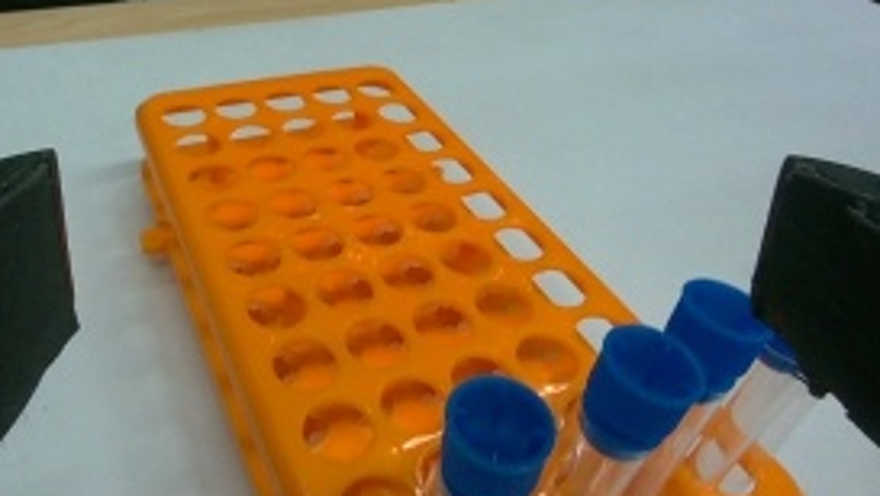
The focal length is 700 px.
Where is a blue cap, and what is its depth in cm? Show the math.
Pixel: (498, 417)
Edges: (443, 447), (549, 447)
Size in the image = 549 - 443 = 106 px
Physical size ≈ 1.5 cm
Depth = focal length · physical size / size in the image = 700 · 1.5 / 106 = 9.9 cm
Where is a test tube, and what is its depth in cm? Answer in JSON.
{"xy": [646, 384], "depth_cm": 11.3}
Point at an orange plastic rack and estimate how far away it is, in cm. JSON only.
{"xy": [381, 281], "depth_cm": 22.6}
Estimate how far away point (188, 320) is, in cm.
26.6
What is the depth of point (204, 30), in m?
0.465
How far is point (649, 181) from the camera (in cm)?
37.2
